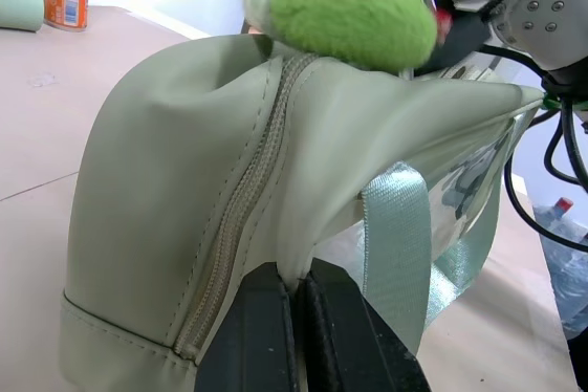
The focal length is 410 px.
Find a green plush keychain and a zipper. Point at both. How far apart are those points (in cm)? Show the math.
Green plush keychain: pixel (389, 36), depth ≈ 11.6 cm
Zipper: pixel (204, 308), depth ≈ 11.6 cm
Offset across the image ≈ 9.3 cm
Depth offset = 11.6 − 11.6 = 0.0 cm
Total distance = √(offset across the image² + depth offset²) = √(9.3² + 0.0²) = 9.3 cm
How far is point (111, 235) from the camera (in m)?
0.121
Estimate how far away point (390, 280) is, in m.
0.123
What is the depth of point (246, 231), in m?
0.109
